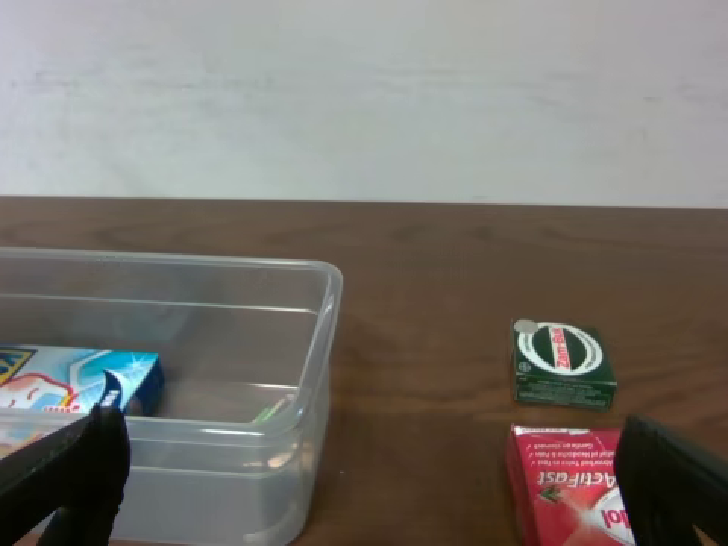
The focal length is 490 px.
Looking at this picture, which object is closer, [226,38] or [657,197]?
[226,38]

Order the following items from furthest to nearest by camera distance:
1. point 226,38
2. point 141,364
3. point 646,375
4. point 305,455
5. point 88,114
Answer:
1. point 88,114
2. point 226,38
3. point 646,375
4. point 141,364
5. point 305,455

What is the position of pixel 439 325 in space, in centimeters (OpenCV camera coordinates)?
(6.1, 4.3, 40.0)

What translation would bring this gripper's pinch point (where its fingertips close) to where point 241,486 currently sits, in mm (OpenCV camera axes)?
(-54, 58, 119)

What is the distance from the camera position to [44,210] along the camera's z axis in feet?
1.965

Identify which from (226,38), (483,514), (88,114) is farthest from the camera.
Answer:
(88,114)

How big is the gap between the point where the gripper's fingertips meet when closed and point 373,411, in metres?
0.235

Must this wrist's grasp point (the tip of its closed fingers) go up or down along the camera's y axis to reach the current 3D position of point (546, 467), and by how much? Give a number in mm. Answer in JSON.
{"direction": "down", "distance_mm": 62}

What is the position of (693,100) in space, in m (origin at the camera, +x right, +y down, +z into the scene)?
(0.360, -0.187, 0.525)

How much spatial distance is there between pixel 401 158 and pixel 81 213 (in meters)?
0.389

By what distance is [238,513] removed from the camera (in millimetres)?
228

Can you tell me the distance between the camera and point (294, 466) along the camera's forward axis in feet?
0.694

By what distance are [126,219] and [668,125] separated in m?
0.625

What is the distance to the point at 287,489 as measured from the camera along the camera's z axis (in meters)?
0.220

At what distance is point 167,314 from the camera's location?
0.317m

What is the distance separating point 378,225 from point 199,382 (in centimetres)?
27.9

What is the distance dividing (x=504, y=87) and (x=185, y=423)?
1.568ft

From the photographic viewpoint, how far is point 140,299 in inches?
12.34

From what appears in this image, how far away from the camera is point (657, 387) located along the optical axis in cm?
33.6

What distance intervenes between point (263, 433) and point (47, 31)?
55.4cm

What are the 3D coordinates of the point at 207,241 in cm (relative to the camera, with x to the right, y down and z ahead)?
(-16.6, -3.3, 52.3)

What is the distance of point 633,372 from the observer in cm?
35.0

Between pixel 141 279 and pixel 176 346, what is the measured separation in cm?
5.3

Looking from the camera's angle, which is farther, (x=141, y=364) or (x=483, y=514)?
(x=141, y=364)

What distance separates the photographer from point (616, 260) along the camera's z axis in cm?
48.5

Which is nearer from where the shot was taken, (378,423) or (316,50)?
(378,423)

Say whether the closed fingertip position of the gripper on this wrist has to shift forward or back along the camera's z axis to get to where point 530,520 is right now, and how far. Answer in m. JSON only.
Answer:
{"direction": "forward", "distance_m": 0.133}
